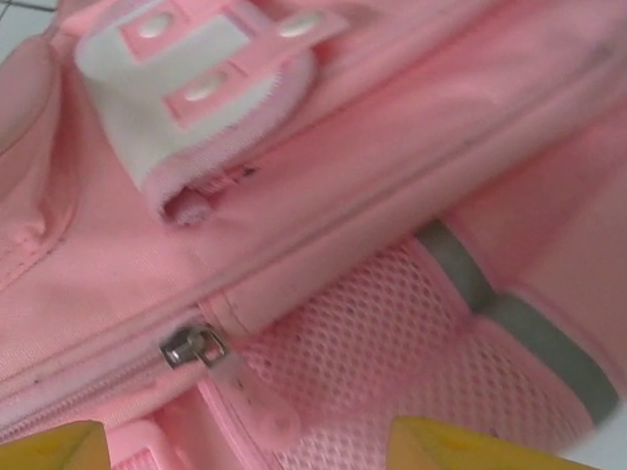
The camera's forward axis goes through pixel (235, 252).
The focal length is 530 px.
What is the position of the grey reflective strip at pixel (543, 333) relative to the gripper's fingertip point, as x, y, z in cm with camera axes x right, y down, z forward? (7.8, -1.4, 4.2)
